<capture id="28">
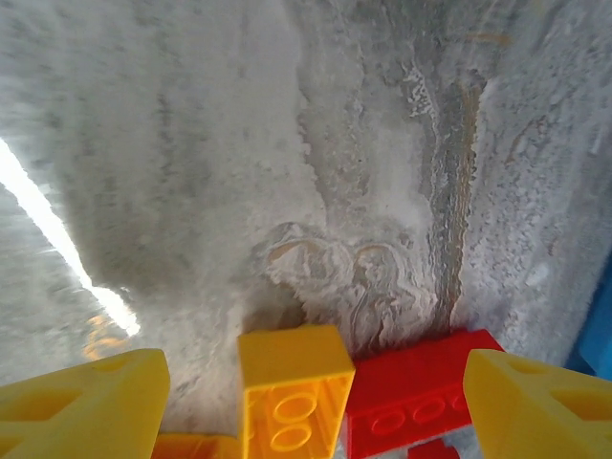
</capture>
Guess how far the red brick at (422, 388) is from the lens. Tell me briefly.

Somewhere near 127 mm.

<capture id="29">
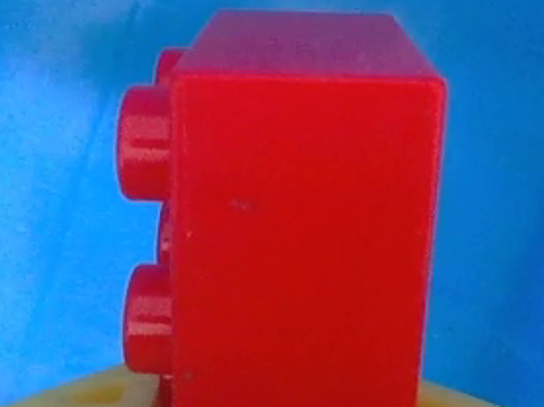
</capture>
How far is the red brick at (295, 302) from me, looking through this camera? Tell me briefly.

The depth is 56 mm.

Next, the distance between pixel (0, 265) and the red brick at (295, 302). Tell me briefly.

Straight line: 96 mm.

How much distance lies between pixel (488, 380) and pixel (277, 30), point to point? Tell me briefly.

Straight line: 104 mm.

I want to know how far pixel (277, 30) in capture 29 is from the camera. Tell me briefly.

The camera is 68 mm from pixel (277, 30) in capture 29.

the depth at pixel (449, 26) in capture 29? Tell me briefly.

Looks like 138 mm.

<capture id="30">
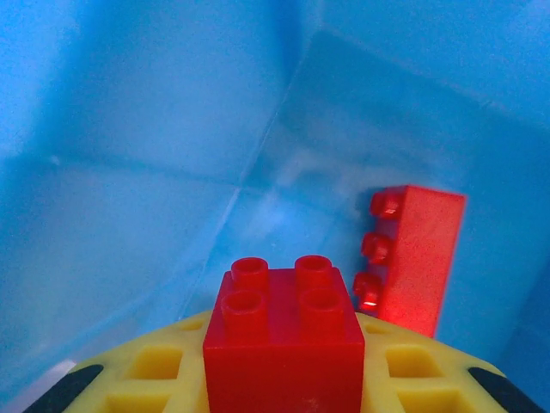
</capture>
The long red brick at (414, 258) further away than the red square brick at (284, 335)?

yes

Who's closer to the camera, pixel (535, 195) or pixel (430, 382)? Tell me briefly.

Should be pixel (430, 382).

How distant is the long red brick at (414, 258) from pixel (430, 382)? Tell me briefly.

Looks like 55 mm.

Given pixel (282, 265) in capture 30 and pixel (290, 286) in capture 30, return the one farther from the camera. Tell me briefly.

Pixel (282, 265) in capture 30 is farther.

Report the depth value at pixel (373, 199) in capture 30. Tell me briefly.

It's 127 mm away.

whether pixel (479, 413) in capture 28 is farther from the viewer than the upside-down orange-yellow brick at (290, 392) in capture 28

no

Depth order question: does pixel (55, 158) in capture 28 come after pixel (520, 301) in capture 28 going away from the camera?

no

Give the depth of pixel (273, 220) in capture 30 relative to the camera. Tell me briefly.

Its depth is about 141 mm.

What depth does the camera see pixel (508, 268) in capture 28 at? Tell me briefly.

Approximately 138 mm.

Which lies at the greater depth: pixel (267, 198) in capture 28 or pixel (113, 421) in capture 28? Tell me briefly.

Looks like pixel (267, 198) in capture 28.

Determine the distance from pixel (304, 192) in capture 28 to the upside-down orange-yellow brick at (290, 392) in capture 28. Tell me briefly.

Straight line: 57 mm.

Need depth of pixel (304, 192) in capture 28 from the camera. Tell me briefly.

Depth: 99 mm.

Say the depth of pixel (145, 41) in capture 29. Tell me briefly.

It's roughly 133 mm from the lens.

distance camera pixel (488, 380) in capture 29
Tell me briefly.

Somewhere near 150 mm.

